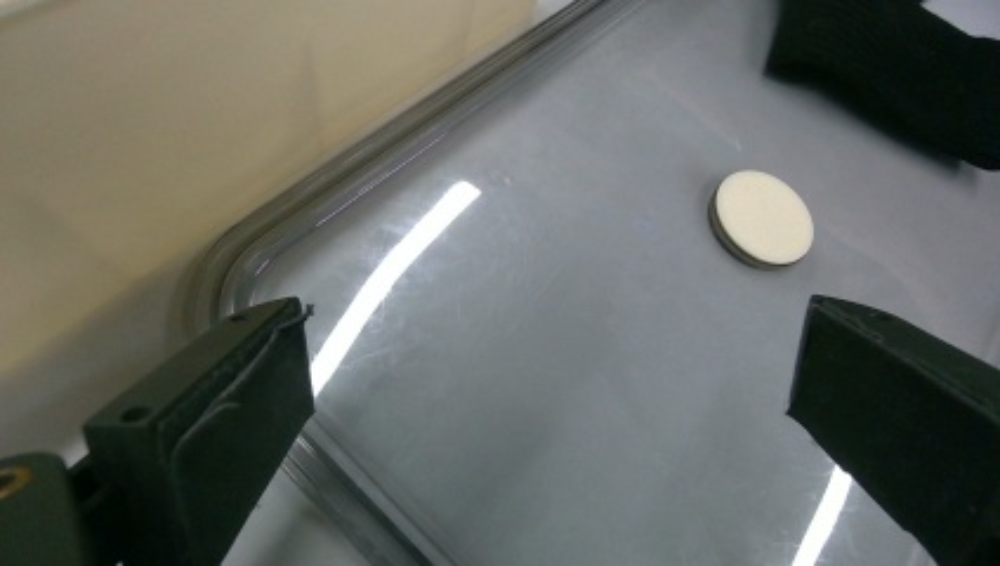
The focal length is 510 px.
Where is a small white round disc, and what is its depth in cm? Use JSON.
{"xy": [762, 218], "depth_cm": 16.9}
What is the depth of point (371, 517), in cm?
11.6
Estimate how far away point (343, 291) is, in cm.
13.5
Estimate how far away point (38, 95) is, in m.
0.075
